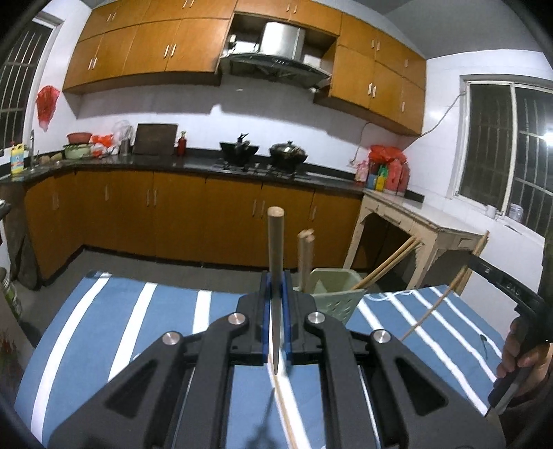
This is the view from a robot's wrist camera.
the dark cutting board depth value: 157.1 cm
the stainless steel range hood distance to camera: 117.1 cm
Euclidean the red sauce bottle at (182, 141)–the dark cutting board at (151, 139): 31.7 cm
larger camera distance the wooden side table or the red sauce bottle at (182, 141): the red sauce bottle
